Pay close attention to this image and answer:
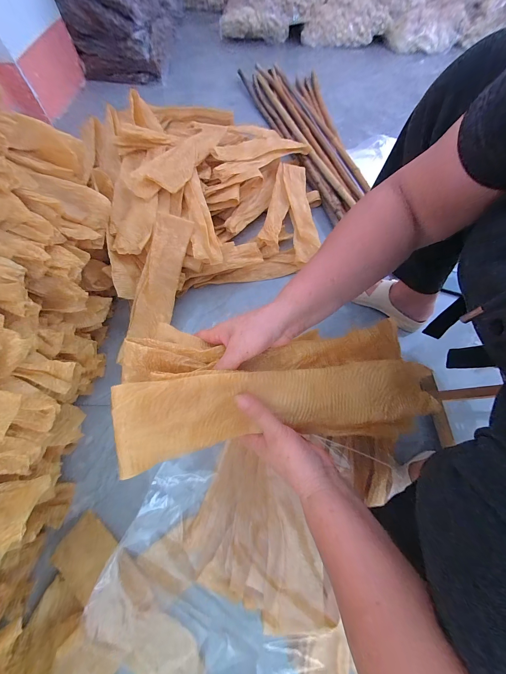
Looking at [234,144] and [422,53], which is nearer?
[234,144]

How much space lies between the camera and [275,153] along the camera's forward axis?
0.780 meters

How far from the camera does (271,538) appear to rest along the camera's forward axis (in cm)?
38.1

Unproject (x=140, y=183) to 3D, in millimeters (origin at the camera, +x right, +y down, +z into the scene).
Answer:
(-279, -383, 618)

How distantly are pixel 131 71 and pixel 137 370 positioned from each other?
5.045ft

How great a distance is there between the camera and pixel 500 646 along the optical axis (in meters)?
0.130

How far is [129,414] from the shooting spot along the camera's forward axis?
21.3cm

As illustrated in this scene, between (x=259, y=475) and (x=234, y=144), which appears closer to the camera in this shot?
(x=259, y=475)

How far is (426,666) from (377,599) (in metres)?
0.034

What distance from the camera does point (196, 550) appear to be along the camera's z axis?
0.424 meters

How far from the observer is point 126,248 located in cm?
55.9

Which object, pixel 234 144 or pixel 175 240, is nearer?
pixel 175 240

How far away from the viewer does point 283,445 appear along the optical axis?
0.258m

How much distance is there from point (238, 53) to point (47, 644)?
2229mm

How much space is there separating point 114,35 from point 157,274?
1175 mm

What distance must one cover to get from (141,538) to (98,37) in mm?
1716

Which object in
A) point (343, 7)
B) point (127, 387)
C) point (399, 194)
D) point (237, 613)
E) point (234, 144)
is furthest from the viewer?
point (343, 7)

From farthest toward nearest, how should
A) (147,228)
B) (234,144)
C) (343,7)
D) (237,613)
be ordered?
1. (343,7)
2. (234,144)
3. (147,228)
4. (237,613)

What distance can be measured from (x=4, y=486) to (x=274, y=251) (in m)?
0.683

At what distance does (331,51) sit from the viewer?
132.2cm

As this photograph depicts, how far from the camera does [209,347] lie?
31.6cm

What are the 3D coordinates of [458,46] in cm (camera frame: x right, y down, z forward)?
(118.7, -168.3, 143.6)

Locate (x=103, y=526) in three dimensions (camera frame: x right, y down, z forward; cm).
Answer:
(-26.8, 34.0, 44.4)
